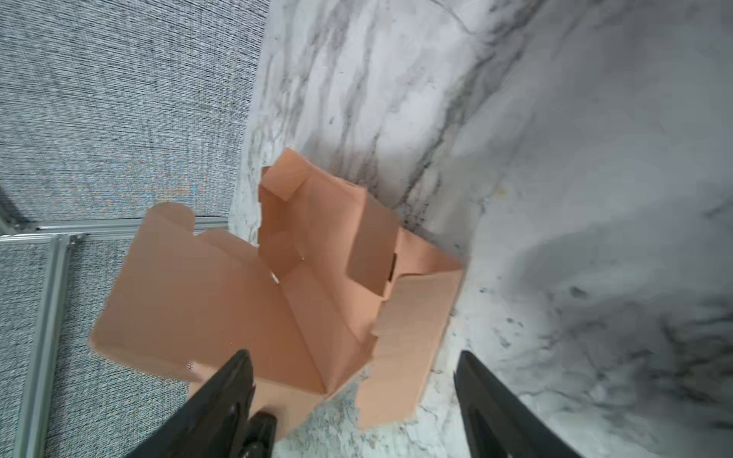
the paper box @ (334, 299) sideways correction ... left 2.2 cm
the paper box @ (334, 299) approach depth from fingertips ... 11.7 cm
